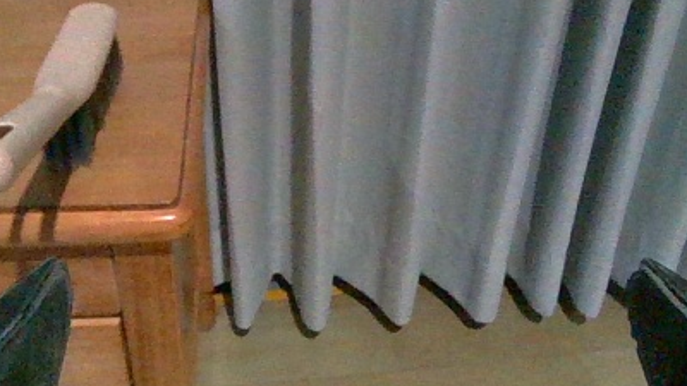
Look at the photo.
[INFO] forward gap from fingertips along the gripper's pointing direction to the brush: 0.27 meters.
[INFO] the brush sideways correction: 0.14 meters to the left.
